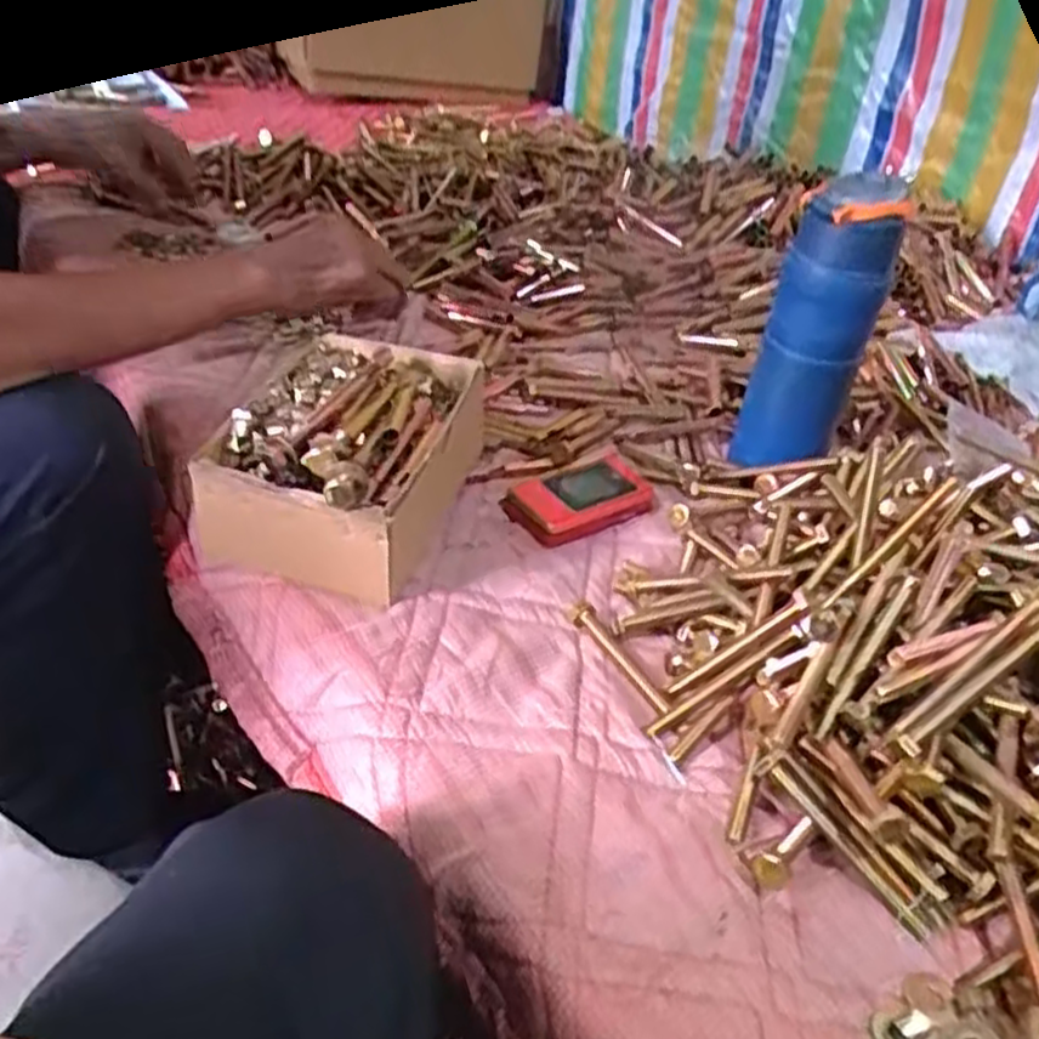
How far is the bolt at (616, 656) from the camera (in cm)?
55.7
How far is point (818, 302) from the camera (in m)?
0.67
